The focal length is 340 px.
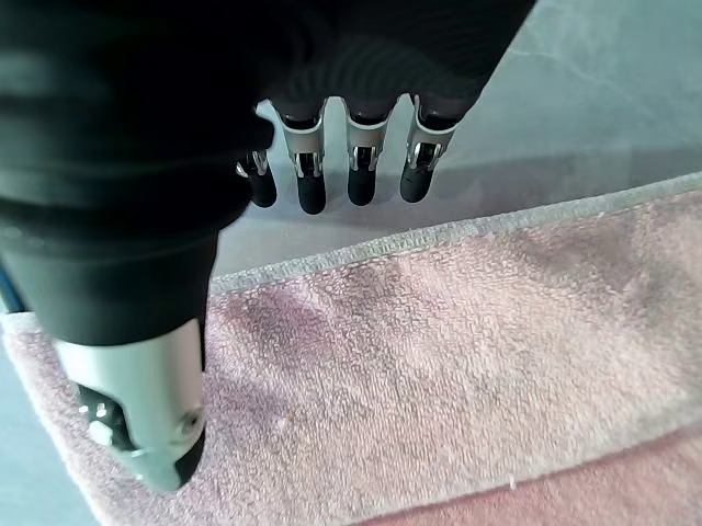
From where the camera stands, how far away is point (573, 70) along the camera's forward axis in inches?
7.53

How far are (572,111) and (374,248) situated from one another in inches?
5.63

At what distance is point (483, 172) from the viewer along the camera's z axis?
21.3 cm

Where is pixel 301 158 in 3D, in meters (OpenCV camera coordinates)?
(-0.017, -0.060, 0.172)

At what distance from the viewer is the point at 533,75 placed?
192 mm

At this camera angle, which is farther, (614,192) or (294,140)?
(614,192)

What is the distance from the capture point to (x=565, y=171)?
21.3 cm

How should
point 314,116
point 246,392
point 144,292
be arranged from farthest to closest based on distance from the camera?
point 246,392
point 314,116
point 144,292

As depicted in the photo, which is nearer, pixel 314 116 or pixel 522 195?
pixel 314 116

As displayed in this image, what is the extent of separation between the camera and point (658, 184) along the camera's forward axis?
0.205m

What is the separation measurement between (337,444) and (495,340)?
10.6 centimetres

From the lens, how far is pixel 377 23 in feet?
0.217

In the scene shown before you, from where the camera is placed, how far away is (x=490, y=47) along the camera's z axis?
78 mm

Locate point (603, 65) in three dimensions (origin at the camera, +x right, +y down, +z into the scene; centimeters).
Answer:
(14.9, -11.8, 19.0)

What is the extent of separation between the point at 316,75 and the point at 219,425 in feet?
0.597

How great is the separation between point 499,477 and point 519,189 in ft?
0.573

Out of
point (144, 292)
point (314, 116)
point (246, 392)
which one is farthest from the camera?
point (246, 392)

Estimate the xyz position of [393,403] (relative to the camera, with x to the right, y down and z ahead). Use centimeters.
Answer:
(3.3, 7.1, 19.7)

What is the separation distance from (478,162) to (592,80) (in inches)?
2.83

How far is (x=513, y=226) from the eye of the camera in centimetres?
18.4

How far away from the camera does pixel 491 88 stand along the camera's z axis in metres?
0.195

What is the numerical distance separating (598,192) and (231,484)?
0.925 feet

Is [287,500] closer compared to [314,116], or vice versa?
[314,116]
